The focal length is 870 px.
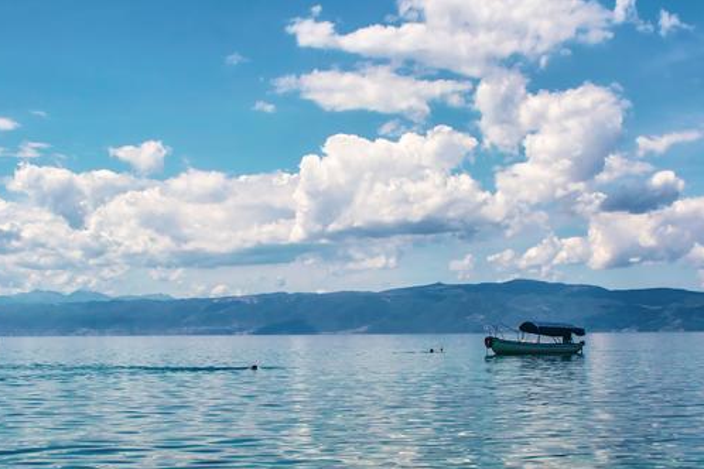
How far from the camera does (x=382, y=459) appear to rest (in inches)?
1387

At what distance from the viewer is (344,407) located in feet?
203

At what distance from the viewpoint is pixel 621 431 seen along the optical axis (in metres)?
44.9

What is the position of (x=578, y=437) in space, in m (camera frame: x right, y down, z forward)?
(11.39, 10.24, 42.76)

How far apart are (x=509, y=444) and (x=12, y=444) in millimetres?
23939

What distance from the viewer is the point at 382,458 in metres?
35.7

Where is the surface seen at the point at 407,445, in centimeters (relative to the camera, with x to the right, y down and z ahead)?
(262, 998, 3992)

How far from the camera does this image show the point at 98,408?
60.7 m

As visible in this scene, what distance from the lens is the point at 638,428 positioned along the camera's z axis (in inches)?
1811

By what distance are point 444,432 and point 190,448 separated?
13996 mm

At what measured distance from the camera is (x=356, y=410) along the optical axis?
195ft

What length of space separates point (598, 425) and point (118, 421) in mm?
28399

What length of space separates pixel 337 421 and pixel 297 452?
14128 mm

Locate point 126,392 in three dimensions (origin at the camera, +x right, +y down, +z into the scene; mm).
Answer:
(-20690, 14576, 78241)

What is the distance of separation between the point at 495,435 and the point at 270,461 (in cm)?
1401

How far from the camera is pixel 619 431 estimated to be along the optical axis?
44.9 meters

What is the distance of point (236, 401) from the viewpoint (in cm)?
6642
